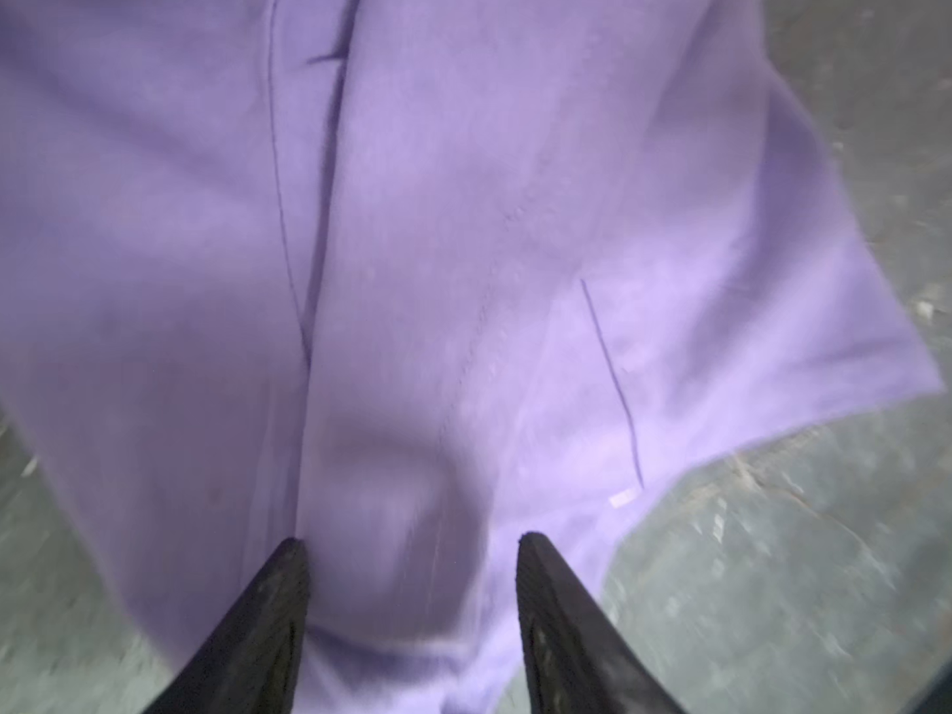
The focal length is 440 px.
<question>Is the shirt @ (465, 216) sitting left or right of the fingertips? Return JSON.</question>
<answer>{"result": "right"}</answer>
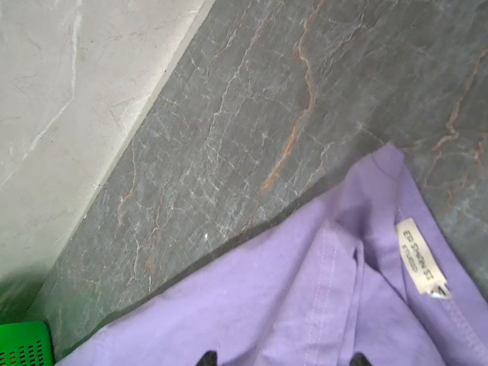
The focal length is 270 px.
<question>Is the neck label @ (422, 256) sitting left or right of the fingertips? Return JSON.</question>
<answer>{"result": "right"}</answer>
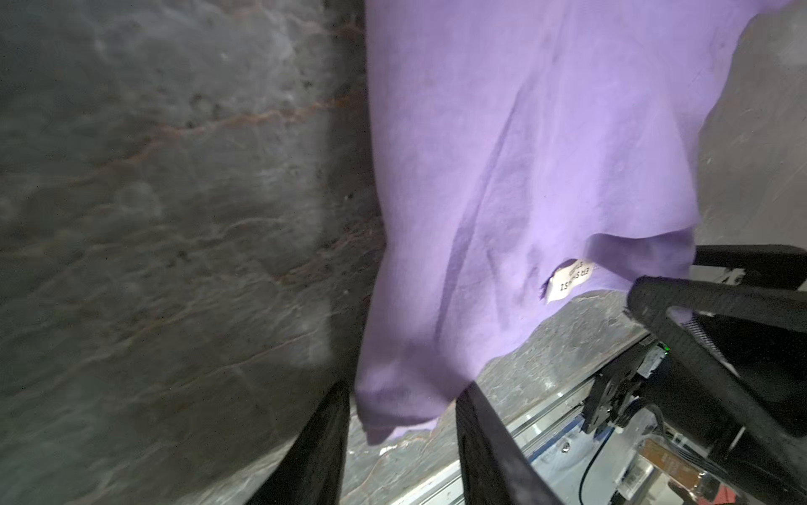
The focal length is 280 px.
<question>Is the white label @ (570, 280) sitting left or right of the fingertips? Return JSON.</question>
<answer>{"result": "right"}</answer>
